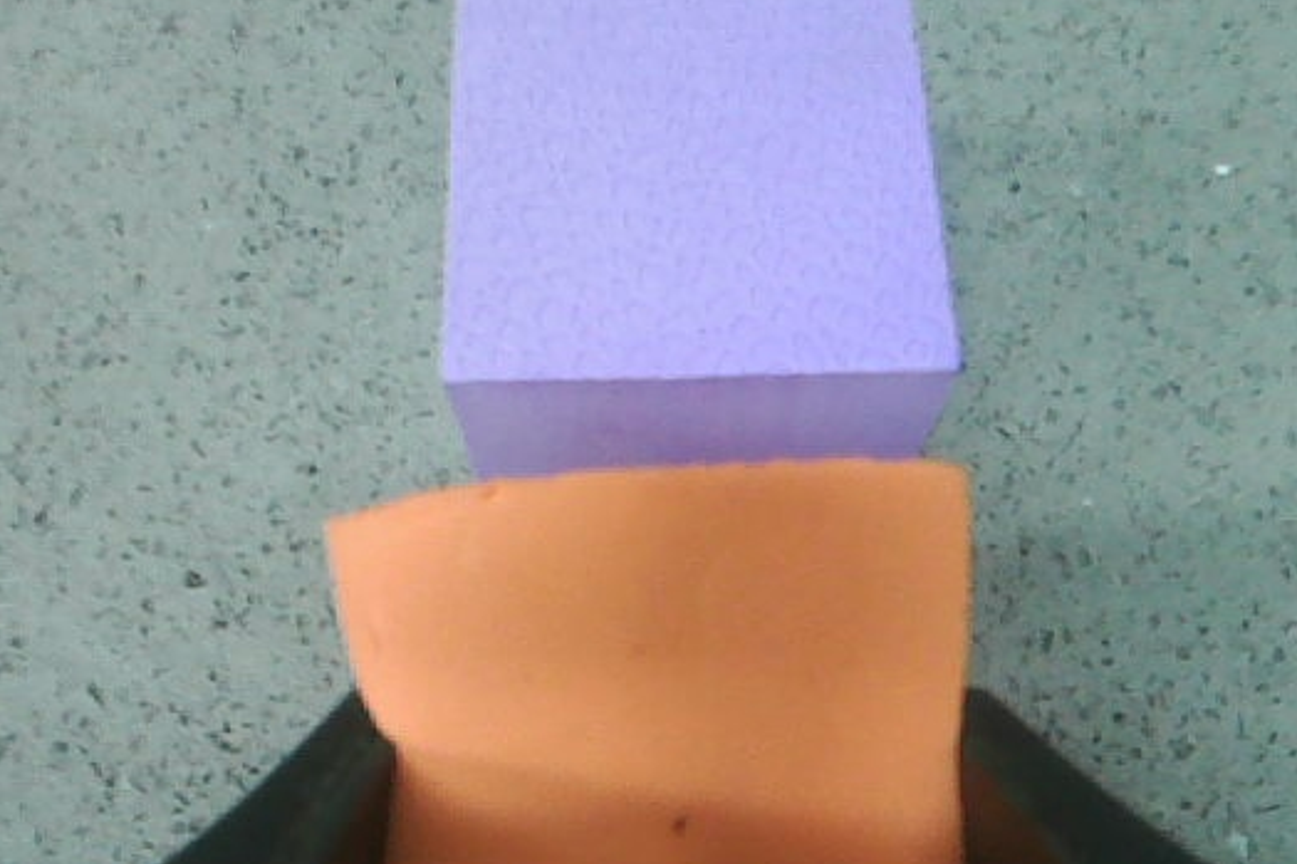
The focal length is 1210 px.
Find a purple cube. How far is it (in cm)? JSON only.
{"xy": [696, 211], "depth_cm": 14.7}
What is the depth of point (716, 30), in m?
0.159
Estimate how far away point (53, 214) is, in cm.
22.0
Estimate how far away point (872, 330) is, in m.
0.140
